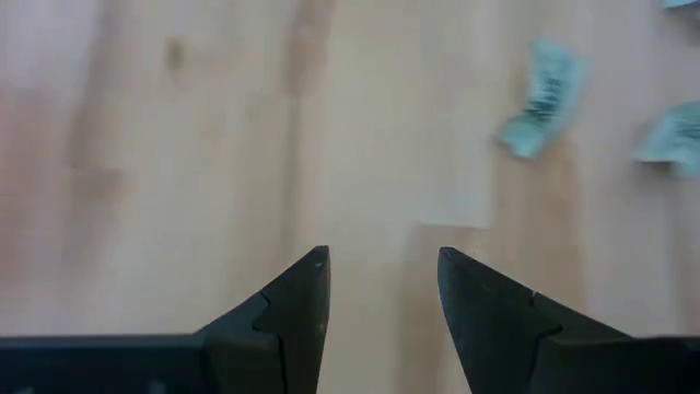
How far does the surface at column 563, row 35 lie from the point of view of this shot (cm)? Just the number. Answer: 19.0
Please tell me the depth of the surface at column 464, row 344 as seen from the camera. Give it in cm. Just the number. Answer: 8.7
What's the distance to the surface at column 642, row 158 from the camera position (cm)? Just the number. Answer: 17.4
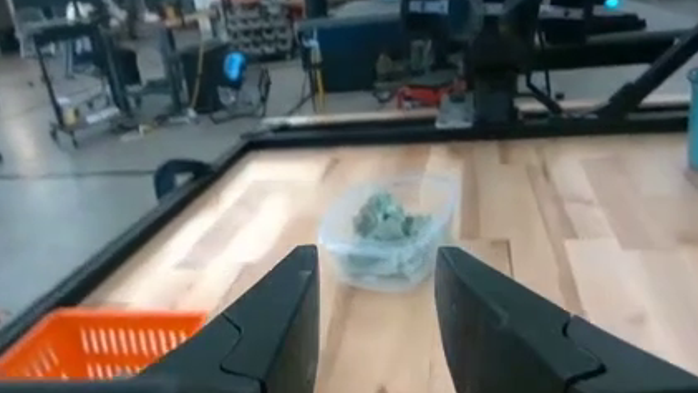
How far does the surface at column 566, row 241 lie from the point of view of this shot (cm)? Just the number. Answer: 36.8
Please tell me the depth of the surface at column 635, row 241 as seen from the camera. Give it in cm. Just the number. Answer: 35.7
What's the distance to the surface at column 373, row 317 from the camera position (cm)? Just the number. Answer: 32.8
